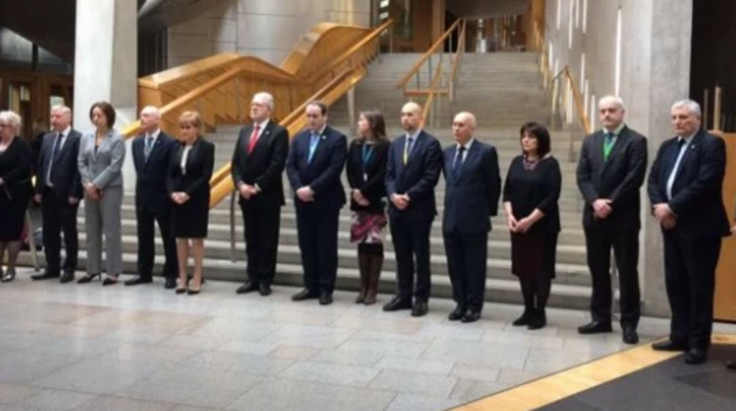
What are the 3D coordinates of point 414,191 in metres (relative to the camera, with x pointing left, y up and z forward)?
(-0.35, 0.10, 6.32)

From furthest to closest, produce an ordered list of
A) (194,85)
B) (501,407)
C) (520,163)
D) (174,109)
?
1. (194,85)
2. (174,109)
3. (520,163)
4. (501,407)

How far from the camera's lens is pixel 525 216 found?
6022mm

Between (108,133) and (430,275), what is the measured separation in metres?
3.08

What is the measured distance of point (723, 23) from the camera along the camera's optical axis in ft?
31.7

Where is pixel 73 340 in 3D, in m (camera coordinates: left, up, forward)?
(1.90, -0.87, 5.42)

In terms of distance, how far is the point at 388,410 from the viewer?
163 inches

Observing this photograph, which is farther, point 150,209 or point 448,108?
point 448,108

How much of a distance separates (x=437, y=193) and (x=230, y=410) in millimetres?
5353

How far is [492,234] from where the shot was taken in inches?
316

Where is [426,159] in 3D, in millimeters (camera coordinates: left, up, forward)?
(-443, 350, 6370)

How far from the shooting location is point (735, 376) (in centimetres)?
487

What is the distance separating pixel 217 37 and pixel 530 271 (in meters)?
11.9

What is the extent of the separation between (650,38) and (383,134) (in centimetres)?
216

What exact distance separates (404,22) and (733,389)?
74.9 ft

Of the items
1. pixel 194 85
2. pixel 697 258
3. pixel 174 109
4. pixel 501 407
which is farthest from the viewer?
pixel 194 85

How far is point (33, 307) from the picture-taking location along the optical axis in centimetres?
641

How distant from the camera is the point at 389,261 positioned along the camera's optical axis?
7.58 m

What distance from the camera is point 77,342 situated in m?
5.39

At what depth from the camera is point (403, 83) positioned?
12982 mm

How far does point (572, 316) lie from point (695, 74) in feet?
16.4

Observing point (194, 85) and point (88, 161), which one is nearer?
point (88, 161)

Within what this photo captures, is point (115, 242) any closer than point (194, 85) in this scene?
Yes
